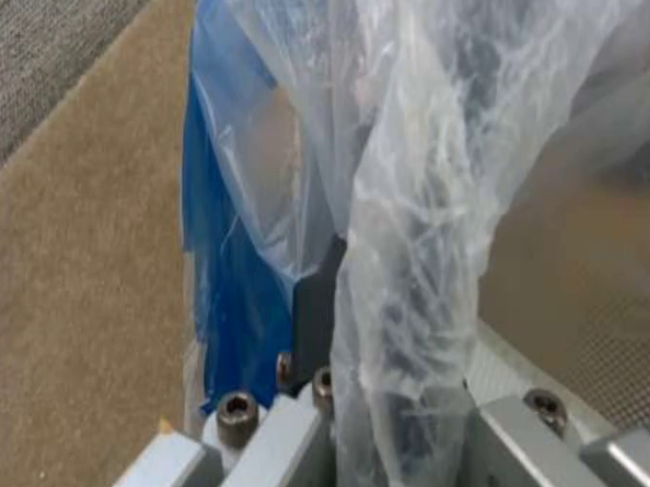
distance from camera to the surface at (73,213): 0.436 meters.
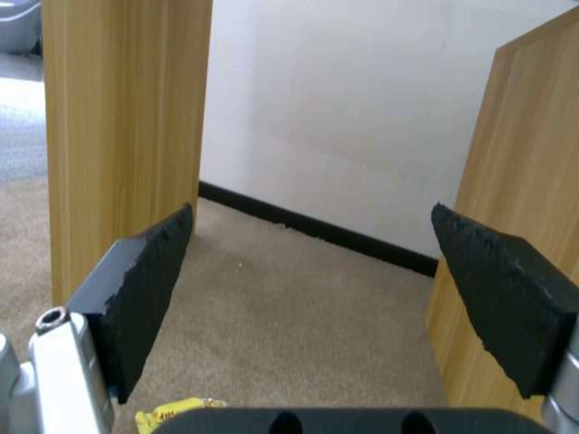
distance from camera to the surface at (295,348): 0.605 meters.
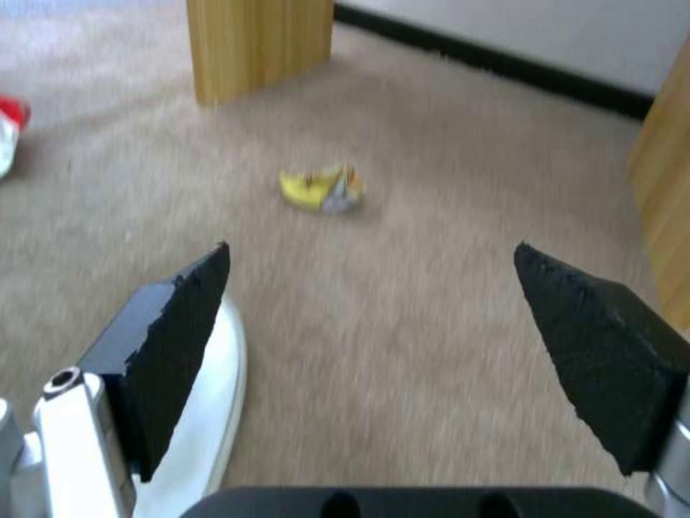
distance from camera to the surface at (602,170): 0.674 meters.
